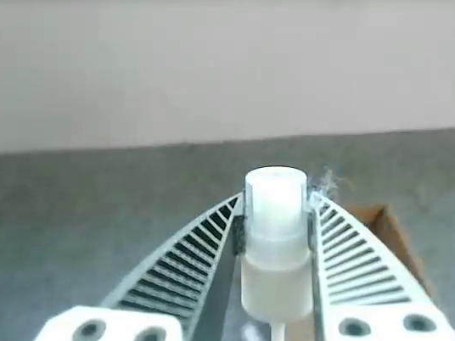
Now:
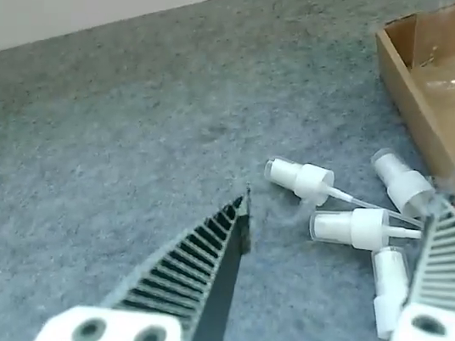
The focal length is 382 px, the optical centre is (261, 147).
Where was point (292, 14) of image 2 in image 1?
[204, 180]
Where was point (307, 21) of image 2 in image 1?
[215, 189]
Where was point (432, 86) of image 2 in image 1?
hidden
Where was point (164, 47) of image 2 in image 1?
[98, 191]
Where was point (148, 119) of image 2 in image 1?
[80, 263]
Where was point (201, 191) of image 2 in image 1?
hidden
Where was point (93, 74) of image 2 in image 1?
[30, 208]
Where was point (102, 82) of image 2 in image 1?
[38, 219]
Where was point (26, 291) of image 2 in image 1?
out of view
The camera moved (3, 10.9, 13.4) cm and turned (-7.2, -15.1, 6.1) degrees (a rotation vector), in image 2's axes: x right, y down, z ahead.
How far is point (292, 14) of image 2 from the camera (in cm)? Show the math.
In image 1: (204, 180)
Lens distortion: small
Without the rotation = (204, 180) rotated by (7.2, 15.1, -6.1) degrees = (306, 132)
Shift in y = 132 - 14 = 118 px
Pixels from centre = 132 - 147 = -15 px
Depth = (focal length * move down - pixels from centre * move ahead) / shift = (382 * 10.9 - (-15) * 13.4) / 118 = (4163.8 - (-201)) / 118 = 4364.8 / 118 = 37.0 cm
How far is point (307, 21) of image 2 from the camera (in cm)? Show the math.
In image 1: (215, 189)
Lens distortion: small
Without the rotation = (215, 189) rotated by (7.2, 15.1, -6.1) degrees = (318, 140)
Shift in y = 140 - 21 = 119 px
Pixels from centre = 140 - 147 = -7 px
Depth = (focal length * move down - pixels from centre * move ahead) / shift = (382 * 10.9 - (-7) * 13.4) / 119 = (4163.8 - (-93.8)) / 119 = 4257.6 / 119 = 35.8 cm
